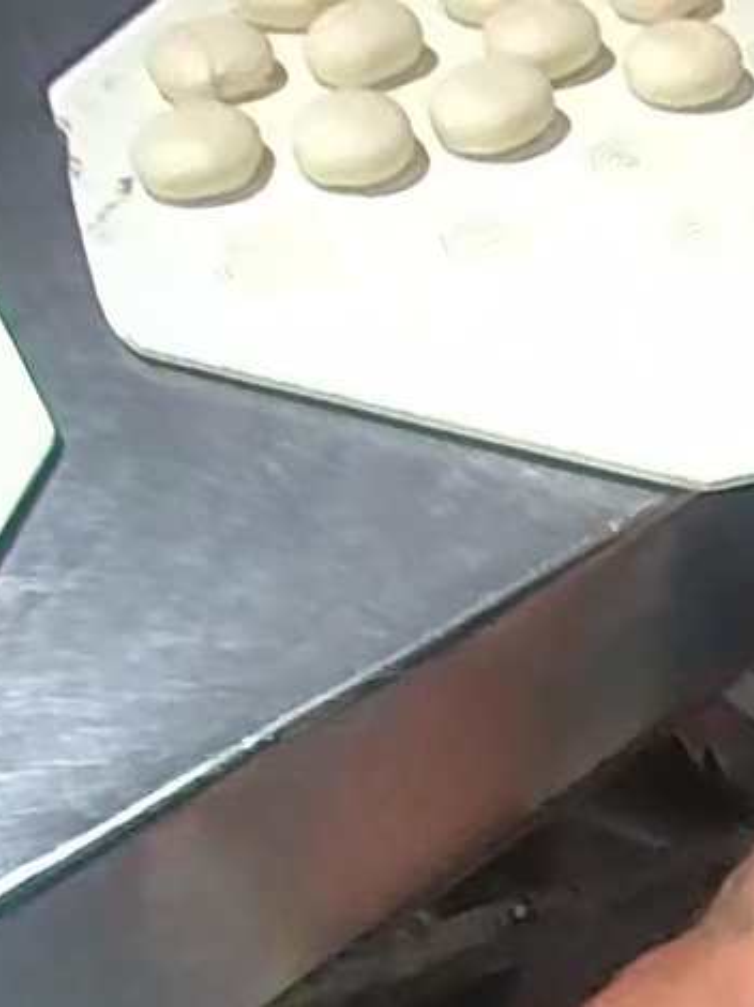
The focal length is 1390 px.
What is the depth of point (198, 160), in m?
0.53
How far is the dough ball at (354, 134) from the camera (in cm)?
55.3
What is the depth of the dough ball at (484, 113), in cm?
57.2
